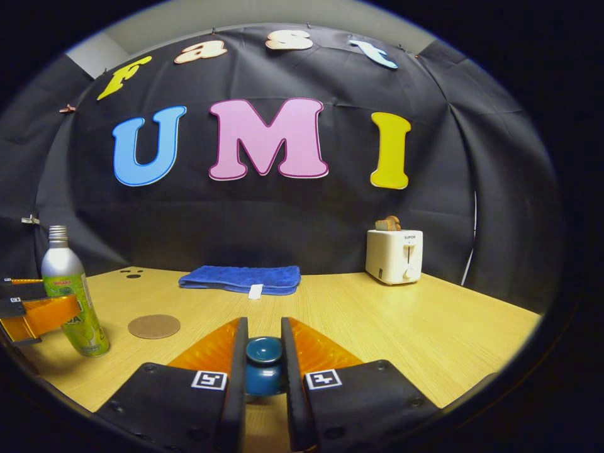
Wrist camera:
farther target (the point at 350,349, the point at 177,222): point at 177,222
viewer distance to the point at 262,299 (centimeters): 48
Euclidean the point at 350,349–the point at 262,299 (centimeters): 30
line length the point at 362,136 to the point at 332,106 (centimeters): 16
the point at 127,355 distance from viewpoint (centimeters): 14
the point at 362,136 depth estimate (centimeters): 63
range to the point at 94,191 (centimeters): 48
the point at 332,106 camera distance (centimeters): 60
